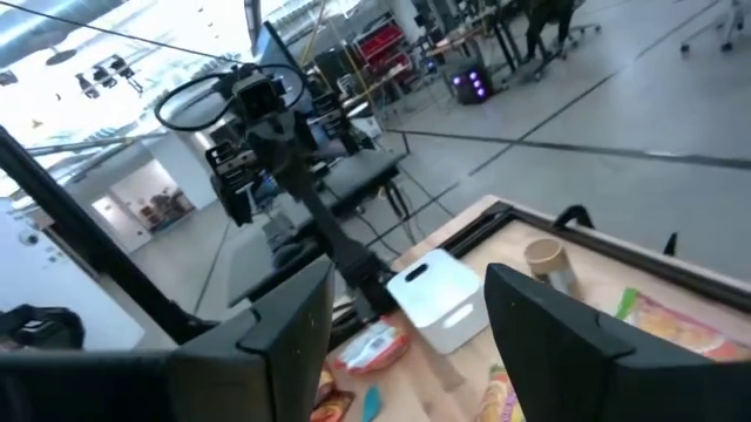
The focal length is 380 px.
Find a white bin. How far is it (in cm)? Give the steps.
Position in the image: (437, 298)
Edges: (412, 322), (476, 274)
Apparent size = √((476 − 412)² + (322 − 274)²) = 80 px
True size ≈ 14.2 cm
Depth = focal length × true size ÷ apparent size = 380 × 14.2 ÷ 80 = 67.5 cm
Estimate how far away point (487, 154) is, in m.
3.474
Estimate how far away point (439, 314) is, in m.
0.637
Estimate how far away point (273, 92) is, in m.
0.485
